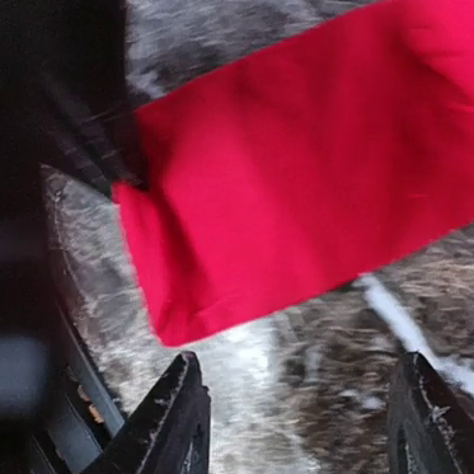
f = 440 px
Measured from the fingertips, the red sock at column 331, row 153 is 7 cm away.
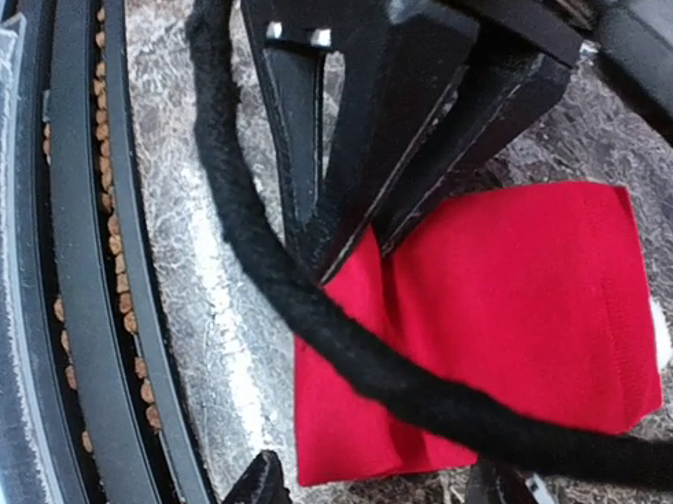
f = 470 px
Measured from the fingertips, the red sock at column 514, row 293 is 7 cm away.
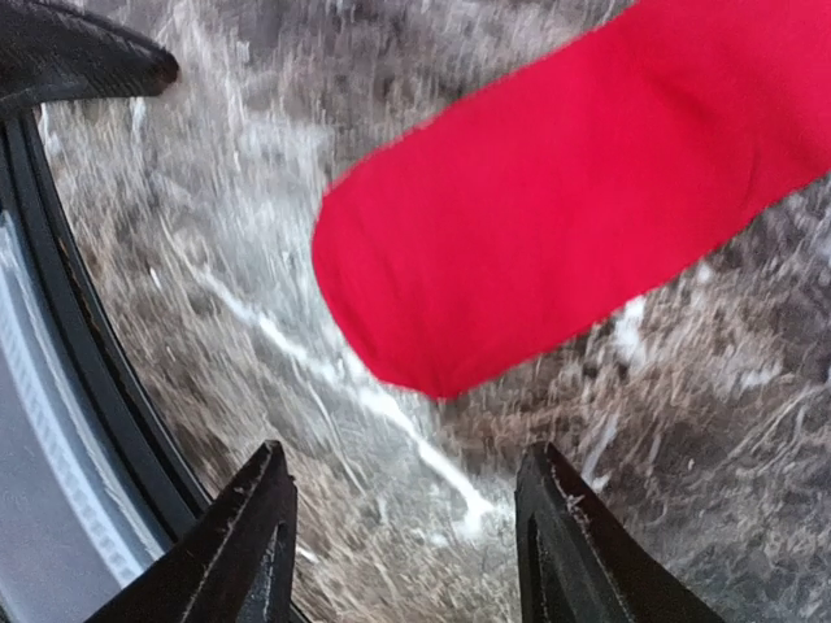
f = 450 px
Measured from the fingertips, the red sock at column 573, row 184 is 9 cm away.
